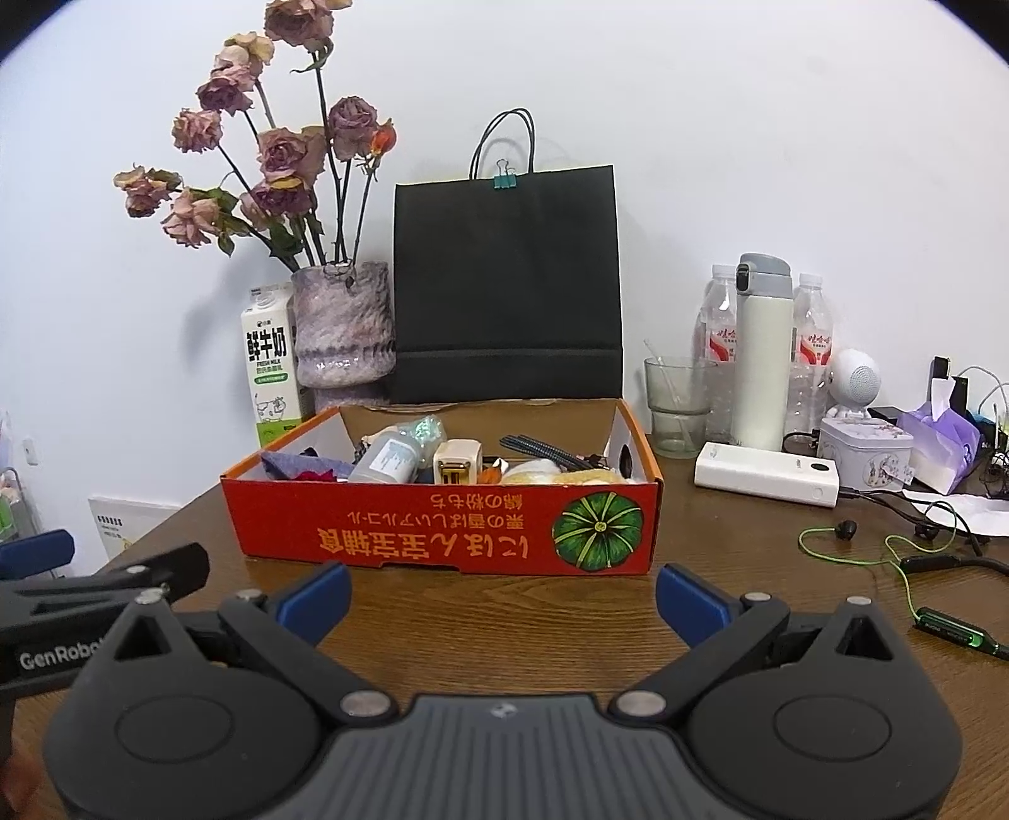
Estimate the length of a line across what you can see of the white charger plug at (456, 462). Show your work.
Physical size ≈ 3.7 cm
Opposite edges: (432, 462), (482, 462)
Size in pixels = 482 - 432 = 50 px
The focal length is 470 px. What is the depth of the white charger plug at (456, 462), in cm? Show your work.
Depth = focal length × physical size / size in pixels = 470 × 3.7 / 50 = 34.8 cm
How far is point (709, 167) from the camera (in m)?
0.49
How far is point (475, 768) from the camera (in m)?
0.04
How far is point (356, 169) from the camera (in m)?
0.55
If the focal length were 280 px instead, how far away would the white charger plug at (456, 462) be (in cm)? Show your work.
Depth = focal length × physical size / size in pixels = 280 × 3.7 / 50 = 20.7 cm
